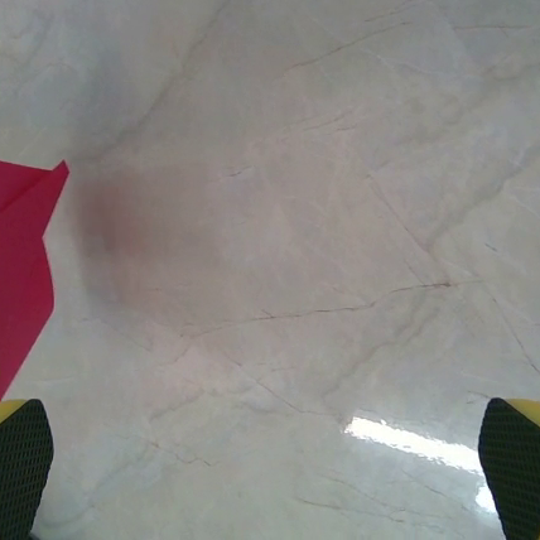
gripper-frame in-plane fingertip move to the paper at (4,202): Left: 159 millimetres and down: 42 millimetres
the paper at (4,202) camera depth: 305 millimetres
